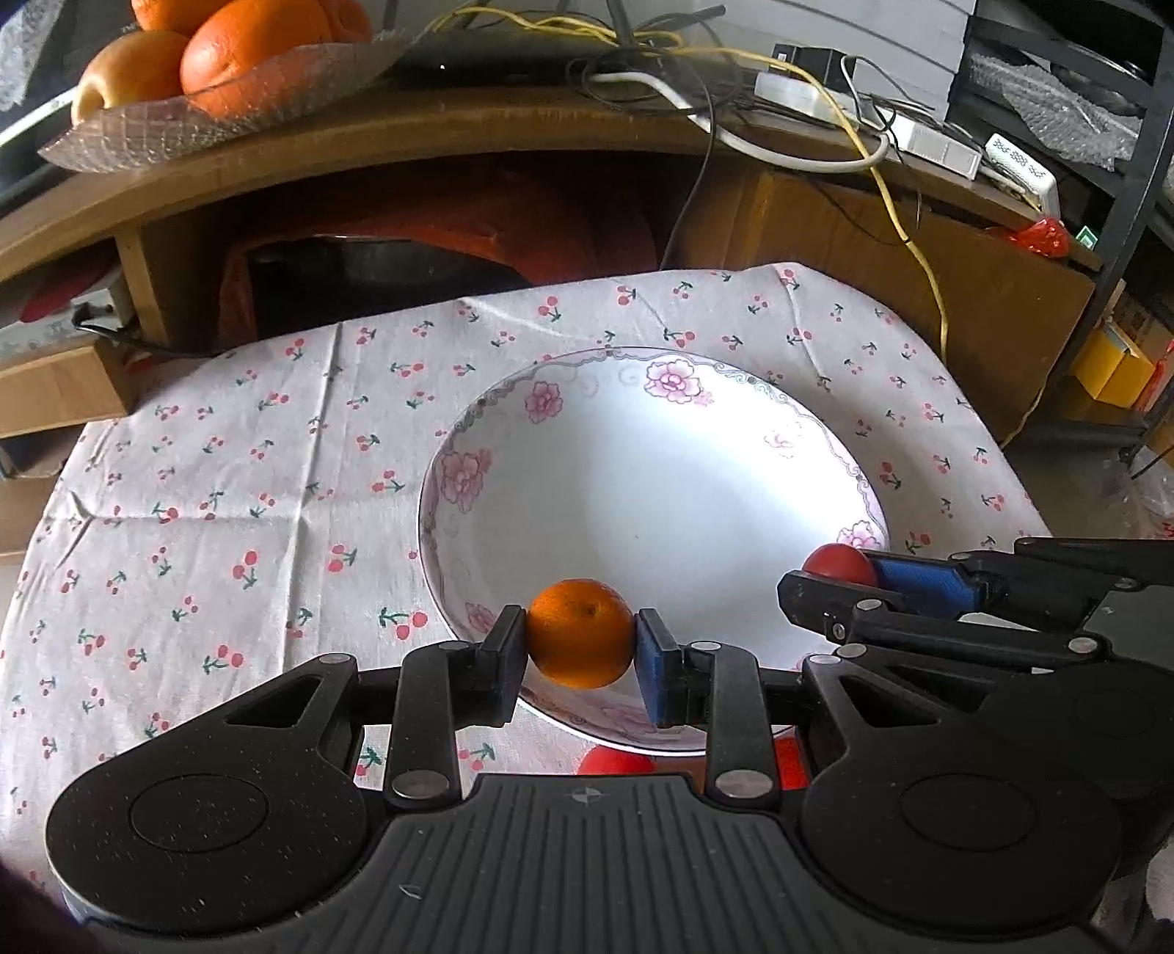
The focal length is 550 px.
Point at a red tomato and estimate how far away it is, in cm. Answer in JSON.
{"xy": [837, 561], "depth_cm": 17.0}
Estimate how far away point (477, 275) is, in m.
0.361
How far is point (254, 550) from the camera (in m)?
0.209
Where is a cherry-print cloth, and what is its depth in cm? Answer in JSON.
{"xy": [226, 534], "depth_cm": 21.1}
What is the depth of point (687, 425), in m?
0.257
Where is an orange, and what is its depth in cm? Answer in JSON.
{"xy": [580, 630], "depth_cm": 13.9}
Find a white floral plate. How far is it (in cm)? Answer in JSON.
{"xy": [670, 478], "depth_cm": 24.3}
